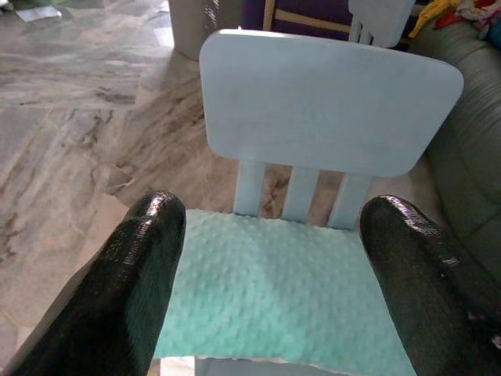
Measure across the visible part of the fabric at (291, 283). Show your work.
Physical size ~ 21.0 cm
Endpoints: (285, 359), (297, 223)
Size in pixels = sqrt((297 - 285)**2 + (359 - 223)**2) = 137 px
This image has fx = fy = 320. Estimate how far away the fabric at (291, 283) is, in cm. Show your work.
Distance = focal length * physical size / size in pixels = 320 * 21.0 / 137 = 49.1 cm
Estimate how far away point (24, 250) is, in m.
0.86
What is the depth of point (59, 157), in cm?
107.7
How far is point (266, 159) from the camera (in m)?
0.50
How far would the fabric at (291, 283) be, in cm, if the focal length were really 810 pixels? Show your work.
Distance = focal length * physical size / size in pixels = 810 * 21.0 / 137 = 124.2 cm
